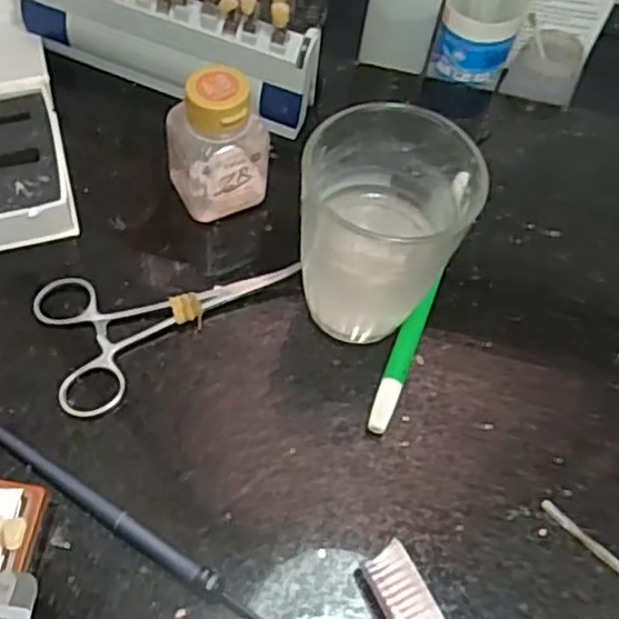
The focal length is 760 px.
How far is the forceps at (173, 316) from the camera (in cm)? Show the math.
Edges: (39, 288), (299, 271)
Actual size ≈ 12.2 cm
Apparent size = √((299 - 39)² + (288 - 271)²) = 261 px
Depth = focal length · actual size / apparent size = 760 · 12.2 / 261 = 35.5 cm
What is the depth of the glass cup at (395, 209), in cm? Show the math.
Edges: (373, 102), (373, 343)
Actual size ≈ 10.2 cm
Apparent size = 343 - 102 = 241 px
Depth = focal length · actual size / apparent size = 760 · 10.2 / 241 = 32.2 cm
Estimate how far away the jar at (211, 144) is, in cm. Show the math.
Edges: (214, 64), (214, 222)
Actual size ≈ 7.6 cm
Apparent size = 222 - 64 = 158 px
Depth = focal length · actual size / apparent size = 760 · 7.6 / 158 = 36.6 cm
